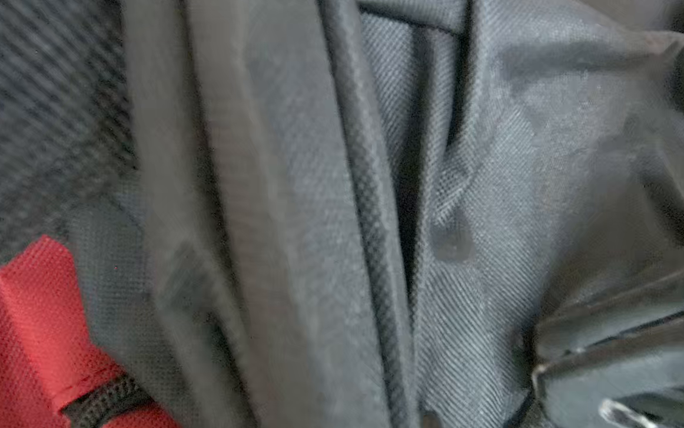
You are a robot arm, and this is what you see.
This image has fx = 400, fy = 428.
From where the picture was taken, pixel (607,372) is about 9.5 cm away.
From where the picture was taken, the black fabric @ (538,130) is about 10.8 cm away.
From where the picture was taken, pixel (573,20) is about 10.8 cm away.
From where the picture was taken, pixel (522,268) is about 10.6 cm away.
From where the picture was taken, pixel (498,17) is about 9.4 cm away.
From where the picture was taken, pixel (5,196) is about 6.9 cm away.
